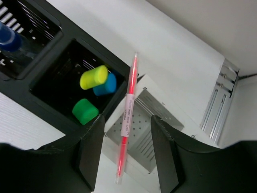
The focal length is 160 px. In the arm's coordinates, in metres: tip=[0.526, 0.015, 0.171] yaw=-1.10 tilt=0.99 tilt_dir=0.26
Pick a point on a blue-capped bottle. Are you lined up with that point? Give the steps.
Blue-capped bottle: pixel (10, 38)
Spot straight below the gripper: (117, 116)
Offset right in the image ≈ -0.111 m
Offset up in the image ≈ 0.079 m
Image right, in the arm's axes = (cos(yaw), sin(yaw)) = (cos(-1.10), sin(-1.10)) = (0.454, -0.891)
Image up, in the arm's axes = (-sin(yaw), cos(yaw)) = (0.891, 0.454)
Move = offset right · image right + offset up · image up = -0.111 · (0.454, -0.891) + 0.079 · (0.891, 0.454) = (0.020, 0.135) m
Target = tip + move = (0.526, 0.015) + (0.020, 0.135) = (0.546, 0.150) m
Length of the move = √(0.020² + 0.135²) = 0.136 m
Lined up (within 0.02 m)? 0.136 ≥ 0.02, so no
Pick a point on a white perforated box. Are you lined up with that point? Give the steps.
White perforated box: pixel (168, 106)
Spot straight below the gripper: (117, 116)
Offset right in the image ≈ 0.068 m
Offset up in the image ≈ 0.012 m
Image right, in the arm's axes = (cos(yaw), sin(yaw)) = (cos(-1.10), sin(-1.10)) = (0.454, -0.891)
Image up, in the arm's axes = (-sin(yaw), cos(yaw)) = (0.891, 0.454)
Move = offset right · image right + offset up · image up = 0.068 · (0.454, -0.891) + 0.012 · (0.891, 0.454) = (0.042, -0.055) m
Target = tip + move = (0.526, 0.015) + (0.042, -0.055) = (0.568, -0.040) m
Length of the move = √(0.042² + (-0.055)²) = 0.069 m
Lined up (within 0.02 m)? 0.069 ≥ 0.02, so no
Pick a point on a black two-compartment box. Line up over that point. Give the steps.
Black two-compartment box: pixel (66, 37)
Spot straight below the gripper: (117, 116)
Offset right in the image ≈ -0.058 m
Offset up in the image ≈ 0.088 m
Image right, in the arm's axes = (cos(yaw), sin(yaw)) = (cos(-1.10), sin(-1.10)) = (0.454, -0.891)
Image up, in the arm's axes = (-sin(yaw), cos(yaw)) = (0.891, 0.454)
Move = offset right · image right + offset up · image up = -0.058 · (0.454, -0.891) + 0.088 · (0.891, 0.454) = (0.052, 0.092) m
Target = tip + move = (0.526, 0.015) + (0.052, 0.092) = (0.578, 0.107) m
Length of the move = √(0.052² + 0.092²) = 0.106 m
Lined up before the move (within 0.02 m)? 0.106 ≥ 0.02, so no
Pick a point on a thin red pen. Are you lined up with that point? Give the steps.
Thin red pen: pixel (128, 92)
Spot straight below the gripper: (117, 116)
Offset right in the image ≈ 0.013 m
Offset up in the image ≈ 0.028 m
Image right, in the arm's axes = (cos(yaw), sin(yaw)) = (cos(-1.10), sin(-1.10)) = (0.454, -0.891)
Image up, in the arm's axes = (-sin(yaw), cos(yaw)) = (0.891, 0.454)
Move = offset right · image right + offset up · image up = 0.013 · (0.454, -0.891) + 0.028 · (0.891, 0.454) = (0.031, 0.001) m
Target = tip + move = (0.526, 0.015) + (0.031, 0.001) = (0.557, 0.016) m
Length of the move = √(0.031² + 0.001²) = 0.031 m
Lined up (within 0.02 m)? 0.031 ≥ 0.02, so no
